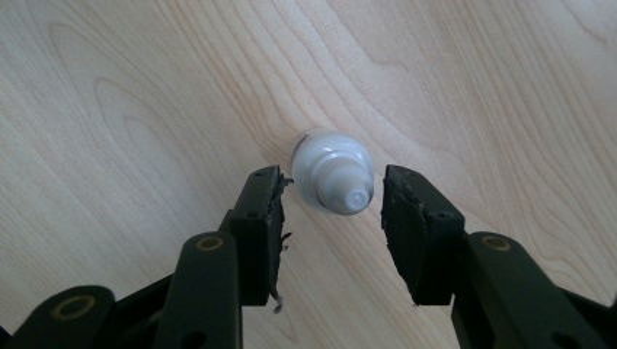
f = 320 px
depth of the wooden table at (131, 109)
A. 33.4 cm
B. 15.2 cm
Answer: B
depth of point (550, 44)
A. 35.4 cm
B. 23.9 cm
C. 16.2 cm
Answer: C
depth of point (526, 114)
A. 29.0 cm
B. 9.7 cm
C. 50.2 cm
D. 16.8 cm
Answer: D
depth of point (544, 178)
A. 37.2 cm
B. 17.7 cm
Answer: B
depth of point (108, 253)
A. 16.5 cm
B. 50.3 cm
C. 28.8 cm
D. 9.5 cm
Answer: A
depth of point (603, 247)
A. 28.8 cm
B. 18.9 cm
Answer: B
